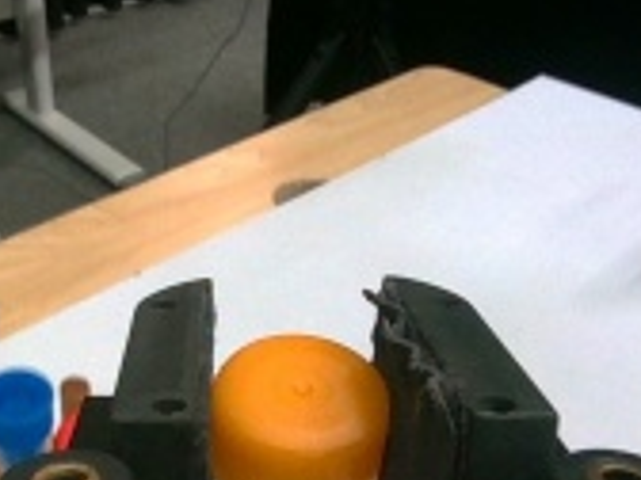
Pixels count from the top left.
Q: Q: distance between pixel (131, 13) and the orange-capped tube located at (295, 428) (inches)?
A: 100.7 inches
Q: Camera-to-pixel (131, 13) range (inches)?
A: 97.5 inches
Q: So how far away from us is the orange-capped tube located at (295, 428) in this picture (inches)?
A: 3.2 inches
